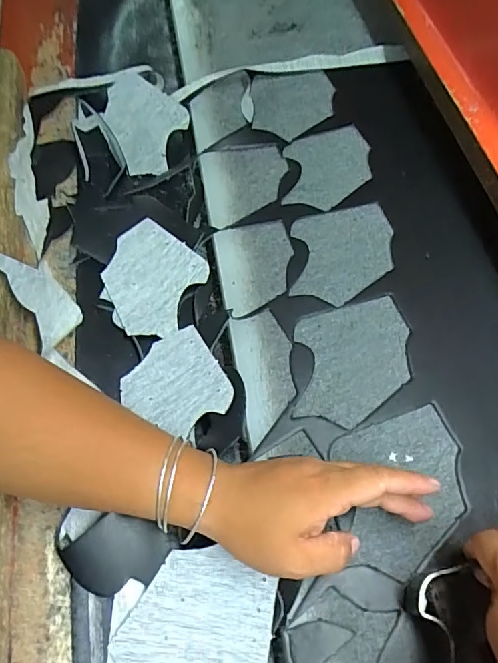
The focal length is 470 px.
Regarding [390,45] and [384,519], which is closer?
[384,519]

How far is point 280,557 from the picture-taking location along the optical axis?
0.293 m

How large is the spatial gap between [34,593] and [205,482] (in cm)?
15.8

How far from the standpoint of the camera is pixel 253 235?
47.7 cm

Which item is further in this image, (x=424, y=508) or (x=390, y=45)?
(x=390, y=45)

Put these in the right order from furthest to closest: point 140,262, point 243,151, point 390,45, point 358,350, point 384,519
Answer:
point 390,45 > point 243,151 > point 140,262 > point 358,350 > point 384,519

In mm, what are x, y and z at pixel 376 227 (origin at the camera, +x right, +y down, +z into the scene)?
(131, -107, 487)

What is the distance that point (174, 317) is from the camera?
0.463 meters

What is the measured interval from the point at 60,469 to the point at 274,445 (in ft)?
0.530

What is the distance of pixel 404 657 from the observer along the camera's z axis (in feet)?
1.040

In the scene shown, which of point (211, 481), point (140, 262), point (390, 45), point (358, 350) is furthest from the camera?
point (390, 45)

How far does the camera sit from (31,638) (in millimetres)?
330

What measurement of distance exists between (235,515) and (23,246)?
13.10 inches

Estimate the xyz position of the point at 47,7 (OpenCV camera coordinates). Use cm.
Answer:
(-25.9, -41.7, 60.8)

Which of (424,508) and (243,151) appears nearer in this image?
(424,508)

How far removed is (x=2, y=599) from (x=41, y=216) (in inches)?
13.67

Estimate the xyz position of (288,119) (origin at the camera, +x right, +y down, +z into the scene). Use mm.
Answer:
(47, -252, 563)

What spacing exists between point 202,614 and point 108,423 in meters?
0.154

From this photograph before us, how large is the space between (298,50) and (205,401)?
1.462 feet

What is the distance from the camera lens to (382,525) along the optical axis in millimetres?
356

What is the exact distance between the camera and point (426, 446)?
1.264ft

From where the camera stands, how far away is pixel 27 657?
0.325m

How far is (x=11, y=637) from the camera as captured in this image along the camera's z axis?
1.079ft
